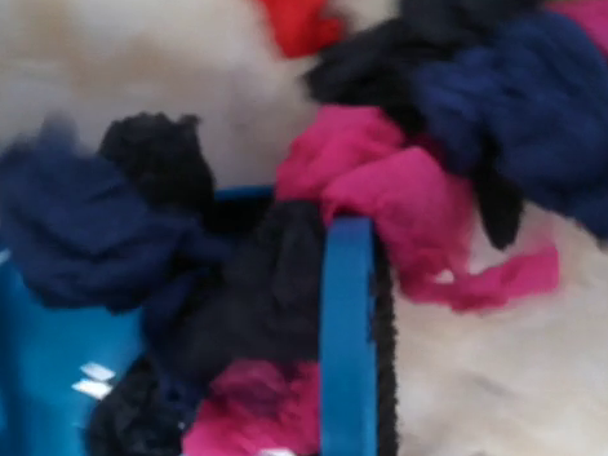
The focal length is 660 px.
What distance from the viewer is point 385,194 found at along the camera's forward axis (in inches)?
5.43

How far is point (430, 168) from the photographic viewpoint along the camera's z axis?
142mm

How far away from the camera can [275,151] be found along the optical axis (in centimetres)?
17.7

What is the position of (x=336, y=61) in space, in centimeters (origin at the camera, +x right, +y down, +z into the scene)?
(0.8, -4.3, 16.7)

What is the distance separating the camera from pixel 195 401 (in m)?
0.149

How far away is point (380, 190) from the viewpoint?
0.451 ft

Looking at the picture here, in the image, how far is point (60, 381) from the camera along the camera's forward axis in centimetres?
17.9

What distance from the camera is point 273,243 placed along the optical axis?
14.1 cm

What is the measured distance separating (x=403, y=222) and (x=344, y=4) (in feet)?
0.221

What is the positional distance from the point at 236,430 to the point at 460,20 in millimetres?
113

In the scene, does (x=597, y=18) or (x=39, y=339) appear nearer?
(x=597, y=18)

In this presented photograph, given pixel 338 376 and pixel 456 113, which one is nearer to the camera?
pixel 338 376

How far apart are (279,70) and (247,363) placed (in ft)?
0.255

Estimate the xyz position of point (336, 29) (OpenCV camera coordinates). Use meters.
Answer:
(0.008, -0.051, 0.166)

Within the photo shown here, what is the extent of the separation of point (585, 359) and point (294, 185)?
10.3 centimetres

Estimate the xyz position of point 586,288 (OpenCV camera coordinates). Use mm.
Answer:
(81, 17, 178)

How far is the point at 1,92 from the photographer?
0.585ft

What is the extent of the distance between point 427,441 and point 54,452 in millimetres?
109

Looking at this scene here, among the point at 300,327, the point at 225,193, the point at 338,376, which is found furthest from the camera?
the point at 225,193

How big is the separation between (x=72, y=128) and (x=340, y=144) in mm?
81

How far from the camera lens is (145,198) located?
0.491ft

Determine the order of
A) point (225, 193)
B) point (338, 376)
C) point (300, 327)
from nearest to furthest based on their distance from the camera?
point (338, 376), point (300, 327), point (225, 193)
